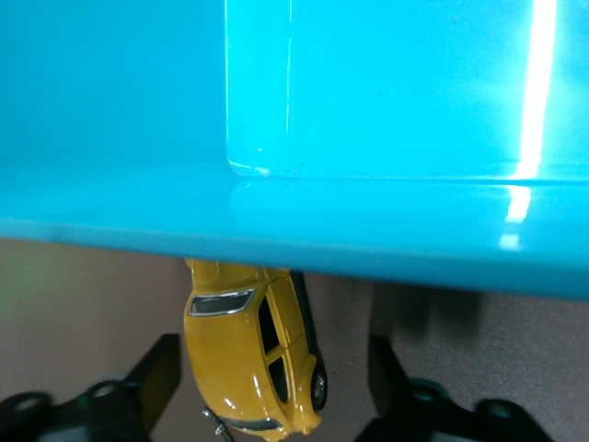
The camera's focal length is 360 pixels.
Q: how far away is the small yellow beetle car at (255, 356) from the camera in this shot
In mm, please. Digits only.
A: 134
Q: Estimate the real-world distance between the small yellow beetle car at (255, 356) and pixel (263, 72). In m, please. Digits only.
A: 0.12
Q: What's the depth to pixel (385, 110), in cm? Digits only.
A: 14
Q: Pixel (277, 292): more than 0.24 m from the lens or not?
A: nope
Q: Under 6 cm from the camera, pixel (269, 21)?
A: nope
